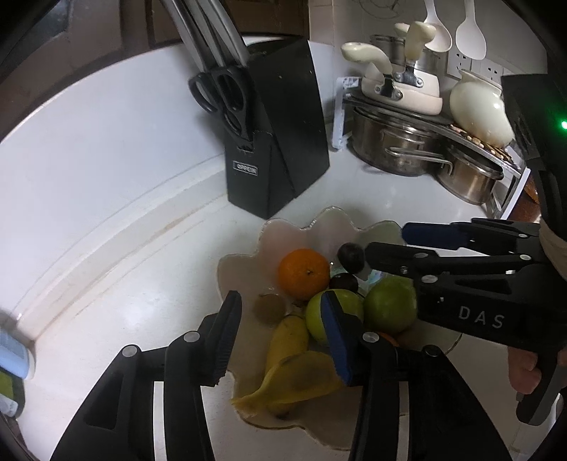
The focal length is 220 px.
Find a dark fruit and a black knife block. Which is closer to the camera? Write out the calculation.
Dark fruit: at (351, 253), depth ≈ 19.1 cm
Black knife block: at (286, 159), depth ≈ 25.5 cm
Comparison: 19.1 < 25.5
Answer: dark fruit
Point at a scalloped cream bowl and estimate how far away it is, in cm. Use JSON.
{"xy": [327, 418], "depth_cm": 10.4}
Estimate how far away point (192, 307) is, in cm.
20.8
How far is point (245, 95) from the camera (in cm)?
16.6
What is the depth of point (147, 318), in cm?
19.6
